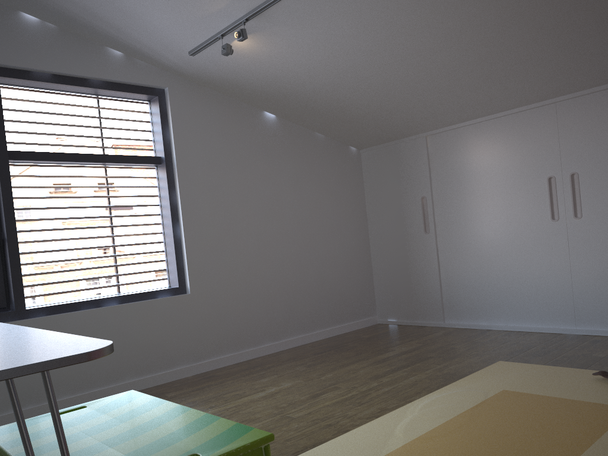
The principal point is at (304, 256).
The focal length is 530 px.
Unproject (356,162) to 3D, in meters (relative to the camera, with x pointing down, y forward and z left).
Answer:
(-0.94, 5.24, -0.52)

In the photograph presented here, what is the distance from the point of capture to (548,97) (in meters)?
3.87

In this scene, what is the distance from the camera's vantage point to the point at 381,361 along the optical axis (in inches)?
146

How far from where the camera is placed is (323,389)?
10.4 ft

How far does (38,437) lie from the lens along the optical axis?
146 centimetres

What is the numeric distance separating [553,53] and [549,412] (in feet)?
7.27

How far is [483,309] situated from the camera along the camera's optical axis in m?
4.49

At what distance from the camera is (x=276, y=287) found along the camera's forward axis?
14.7 ft

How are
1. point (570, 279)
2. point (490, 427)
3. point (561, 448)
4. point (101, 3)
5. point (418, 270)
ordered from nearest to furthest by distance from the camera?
point (561, 448)
point (490, 427)
point (101, 3)
point (570, 279)
point (418, 270)

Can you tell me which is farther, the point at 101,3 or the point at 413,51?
the point at 413,51

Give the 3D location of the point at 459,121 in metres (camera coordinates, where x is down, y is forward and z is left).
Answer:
(-1.14, 4.41, -1.31)

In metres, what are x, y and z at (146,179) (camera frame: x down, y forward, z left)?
(-0.57, 3.91, 1.17)

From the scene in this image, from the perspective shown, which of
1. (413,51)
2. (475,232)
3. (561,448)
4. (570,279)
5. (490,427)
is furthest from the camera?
(475,232)

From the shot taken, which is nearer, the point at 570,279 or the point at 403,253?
the point at 570,279

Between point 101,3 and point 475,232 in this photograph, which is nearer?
point 101,3

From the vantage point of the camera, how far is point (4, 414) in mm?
3045

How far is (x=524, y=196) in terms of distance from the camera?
13.6ft

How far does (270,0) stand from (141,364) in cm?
246

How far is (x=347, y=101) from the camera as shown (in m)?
4.18

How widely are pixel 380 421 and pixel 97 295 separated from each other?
7.12 feet

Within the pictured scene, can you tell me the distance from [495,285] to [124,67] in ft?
10.9

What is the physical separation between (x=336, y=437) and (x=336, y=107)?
2.81 meters

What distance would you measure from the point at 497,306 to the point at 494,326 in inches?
6.7
